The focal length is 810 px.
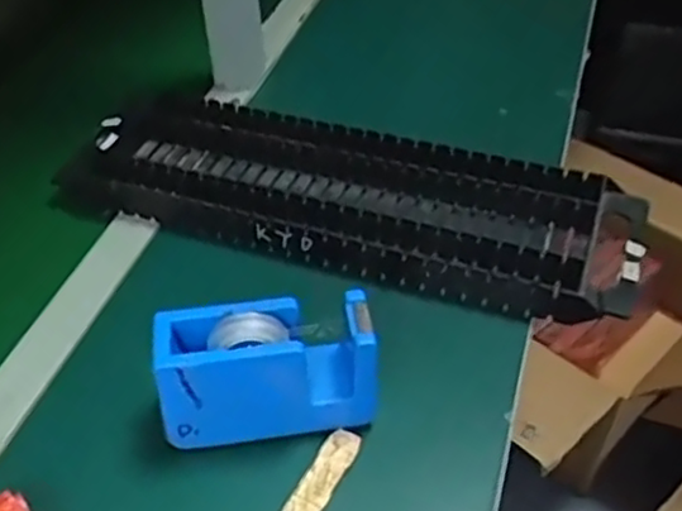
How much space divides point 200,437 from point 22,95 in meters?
0.725

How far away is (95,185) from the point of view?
66.3cm

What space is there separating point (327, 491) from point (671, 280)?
3.555ft

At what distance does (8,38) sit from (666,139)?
4.191ft

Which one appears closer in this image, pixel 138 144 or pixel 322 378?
pixel 322 378

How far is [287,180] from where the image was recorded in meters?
0.707

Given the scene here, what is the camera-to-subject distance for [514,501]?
4.126 feet

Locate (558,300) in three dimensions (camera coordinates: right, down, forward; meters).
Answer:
(0.148, 0.031, 0.560)

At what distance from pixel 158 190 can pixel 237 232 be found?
9.3 cm

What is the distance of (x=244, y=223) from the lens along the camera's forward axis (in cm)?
62.2

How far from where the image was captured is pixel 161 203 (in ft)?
2.125

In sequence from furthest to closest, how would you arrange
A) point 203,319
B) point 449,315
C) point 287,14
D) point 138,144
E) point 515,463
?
point 515,463 > point 287,14 > point 138,144 > point 449,315 > point 203,319

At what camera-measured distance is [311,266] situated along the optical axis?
62.3cm

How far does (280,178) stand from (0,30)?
0.558 metres

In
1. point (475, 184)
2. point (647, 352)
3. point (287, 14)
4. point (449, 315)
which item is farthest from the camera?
point (647, 352)

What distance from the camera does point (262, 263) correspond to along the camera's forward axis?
631 millimetres

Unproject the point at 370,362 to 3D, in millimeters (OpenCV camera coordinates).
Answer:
(17, 62, 473)

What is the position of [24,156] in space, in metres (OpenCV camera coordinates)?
(-0.425, -0.134, 1.068)

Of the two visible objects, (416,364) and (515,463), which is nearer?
(416,364)

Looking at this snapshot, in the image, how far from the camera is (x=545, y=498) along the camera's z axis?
4.172 ft

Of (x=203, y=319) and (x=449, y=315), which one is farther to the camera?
(x=449, y=315)

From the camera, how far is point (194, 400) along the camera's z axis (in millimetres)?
469

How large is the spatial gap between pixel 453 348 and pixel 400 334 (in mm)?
39
